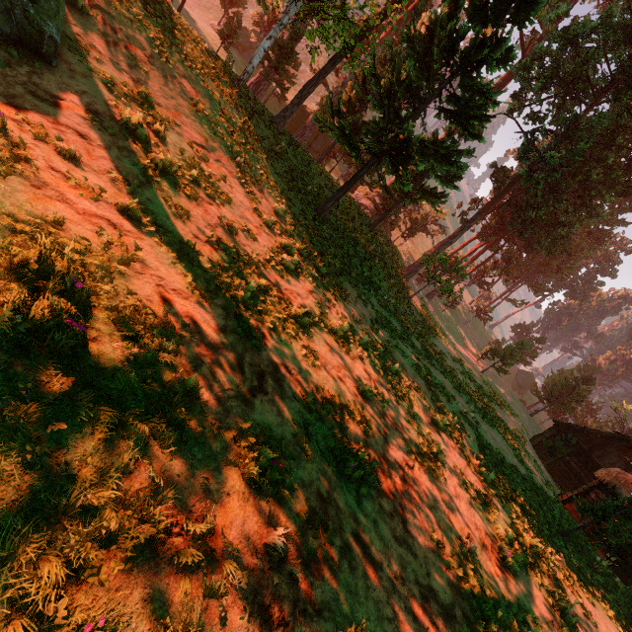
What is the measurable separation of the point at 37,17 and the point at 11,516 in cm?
1000

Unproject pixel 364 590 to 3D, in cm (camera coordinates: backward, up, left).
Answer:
(-435, -377, -67)

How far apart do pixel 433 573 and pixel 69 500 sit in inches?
255

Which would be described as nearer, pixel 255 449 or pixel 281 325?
pixel 255 449

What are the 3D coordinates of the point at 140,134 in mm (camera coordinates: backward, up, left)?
(-8414, 4825, 4667)

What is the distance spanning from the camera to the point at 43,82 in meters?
6.88

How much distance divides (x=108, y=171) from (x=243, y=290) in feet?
12.4

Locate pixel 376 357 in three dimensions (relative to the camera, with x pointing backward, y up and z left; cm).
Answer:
(-1227, -163, -236)

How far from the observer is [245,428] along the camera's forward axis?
4551 millimetres

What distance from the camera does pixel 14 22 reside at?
6699mm

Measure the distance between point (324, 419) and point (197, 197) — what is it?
23.2 feet

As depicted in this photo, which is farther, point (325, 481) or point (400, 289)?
point (400, 289)

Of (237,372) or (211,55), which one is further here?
(211,55)

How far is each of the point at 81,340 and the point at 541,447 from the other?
1448 inches

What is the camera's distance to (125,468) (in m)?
2.86

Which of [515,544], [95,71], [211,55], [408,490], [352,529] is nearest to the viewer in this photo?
[352,529]

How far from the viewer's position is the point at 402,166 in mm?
15281

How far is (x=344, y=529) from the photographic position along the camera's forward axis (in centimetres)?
483

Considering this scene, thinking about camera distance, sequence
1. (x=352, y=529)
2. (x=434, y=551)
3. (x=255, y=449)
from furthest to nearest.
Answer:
(x=434, y=551), (x=352, y=529), (x=255, y=449)

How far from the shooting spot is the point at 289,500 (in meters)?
4.30

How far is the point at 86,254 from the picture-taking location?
14.6ft

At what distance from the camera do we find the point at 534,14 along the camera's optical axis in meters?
14.1

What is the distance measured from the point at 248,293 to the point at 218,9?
170 ft
